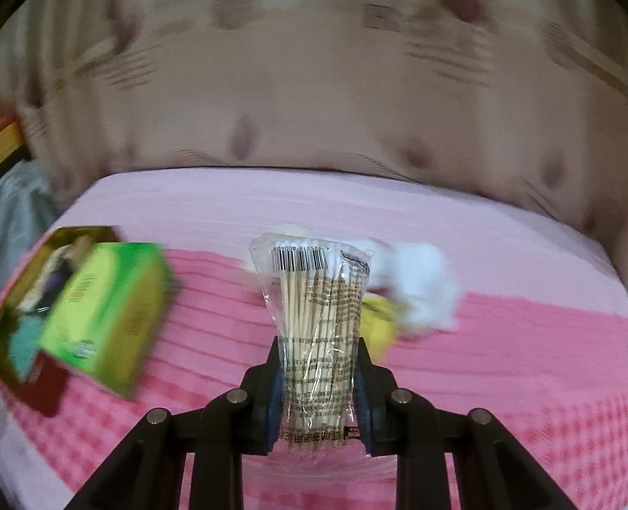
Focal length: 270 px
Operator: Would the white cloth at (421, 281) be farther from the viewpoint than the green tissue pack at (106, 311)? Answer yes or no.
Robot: Yes.
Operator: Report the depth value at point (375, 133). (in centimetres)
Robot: 36.8 centimetres from the camera.
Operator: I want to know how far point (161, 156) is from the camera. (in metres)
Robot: Maybe 0.459 metres.
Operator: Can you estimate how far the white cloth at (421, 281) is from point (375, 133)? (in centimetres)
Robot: Roughly 25.8 centimetres.
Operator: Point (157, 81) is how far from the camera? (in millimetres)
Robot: 356 millimetres from the camera.
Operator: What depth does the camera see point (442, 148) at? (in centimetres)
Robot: Close to 34.9 centimetres.
